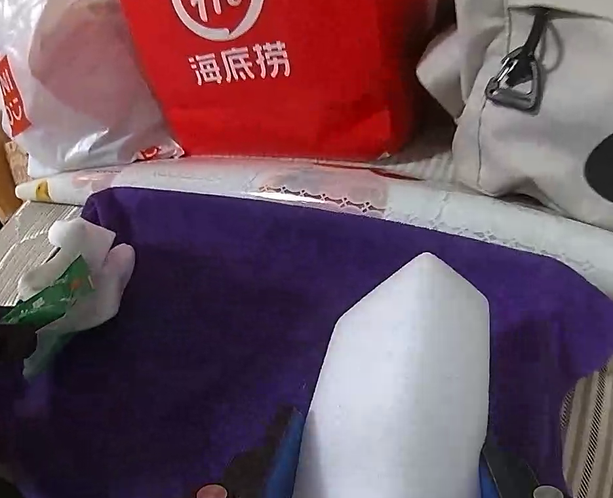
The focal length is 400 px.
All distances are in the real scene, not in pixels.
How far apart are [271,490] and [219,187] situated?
0.216 meters

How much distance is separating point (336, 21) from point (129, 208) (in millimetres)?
200

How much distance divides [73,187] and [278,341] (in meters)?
0.303

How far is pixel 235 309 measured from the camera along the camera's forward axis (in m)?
0.231

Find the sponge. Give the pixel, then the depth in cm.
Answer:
[398, 427], 8.7 cm

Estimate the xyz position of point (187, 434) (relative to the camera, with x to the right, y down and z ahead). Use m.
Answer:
(-0.063, 0.090, 0.182)

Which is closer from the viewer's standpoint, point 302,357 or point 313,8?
point 302,357

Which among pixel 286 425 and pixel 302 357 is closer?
pixel 286 425

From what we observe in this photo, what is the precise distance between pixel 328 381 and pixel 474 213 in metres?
0.131

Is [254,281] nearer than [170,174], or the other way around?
[254,281]

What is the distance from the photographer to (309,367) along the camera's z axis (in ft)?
0.633

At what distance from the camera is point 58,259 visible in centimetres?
22.2

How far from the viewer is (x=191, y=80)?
318 mm

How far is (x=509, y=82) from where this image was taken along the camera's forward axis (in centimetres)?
19.2

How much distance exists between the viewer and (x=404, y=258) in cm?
19.7

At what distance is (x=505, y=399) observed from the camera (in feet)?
0.440

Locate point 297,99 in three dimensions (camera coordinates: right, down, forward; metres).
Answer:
(-0.010, -0.111, 0.287)

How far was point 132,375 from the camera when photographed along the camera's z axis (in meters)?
0.216
